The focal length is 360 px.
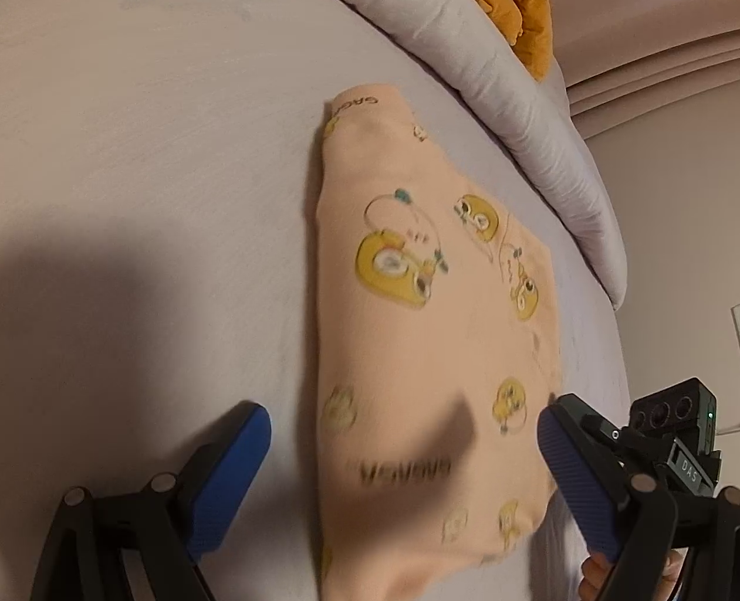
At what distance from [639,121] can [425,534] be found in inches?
66.58

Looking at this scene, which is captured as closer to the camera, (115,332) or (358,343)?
(115,332)

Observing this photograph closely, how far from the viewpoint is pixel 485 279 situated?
174mm

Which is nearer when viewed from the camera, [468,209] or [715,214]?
[468,209]

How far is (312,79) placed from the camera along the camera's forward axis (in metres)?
0.174

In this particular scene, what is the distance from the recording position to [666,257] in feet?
3.079

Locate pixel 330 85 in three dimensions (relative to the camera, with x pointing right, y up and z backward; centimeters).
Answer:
(-2.6, 12.6, -18.5)

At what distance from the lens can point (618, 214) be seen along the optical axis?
110.9 centimetres

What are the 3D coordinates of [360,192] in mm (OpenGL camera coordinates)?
(-4, 42, -137)

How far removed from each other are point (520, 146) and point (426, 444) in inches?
15.08

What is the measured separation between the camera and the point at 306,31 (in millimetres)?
184

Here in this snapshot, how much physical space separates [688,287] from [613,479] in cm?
128.3

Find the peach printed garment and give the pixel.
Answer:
(432, 373)

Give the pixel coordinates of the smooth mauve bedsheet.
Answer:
[115, 162]

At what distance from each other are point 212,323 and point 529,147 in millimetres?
404

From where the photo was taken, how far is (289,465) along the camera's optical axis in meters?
0.105

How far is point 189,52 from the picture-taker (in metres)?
0.118

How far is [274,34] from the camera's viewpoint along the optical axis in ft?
0.534

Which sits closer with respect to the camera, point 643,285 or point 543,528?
point 543,528
